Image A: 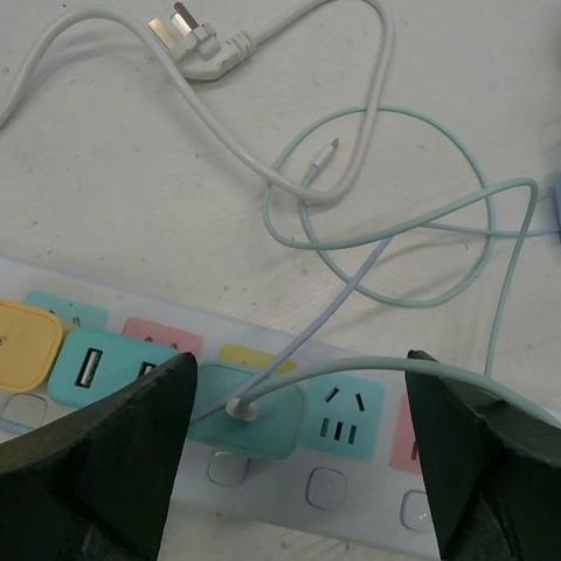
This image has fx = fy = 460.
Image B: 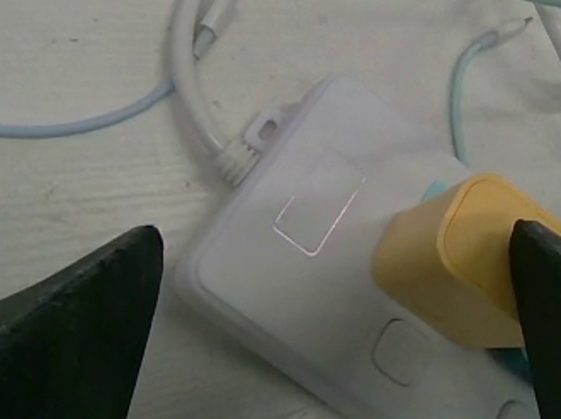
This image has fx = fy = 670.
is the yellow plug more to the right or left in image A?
Left.
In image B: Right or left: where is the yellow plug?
Right.
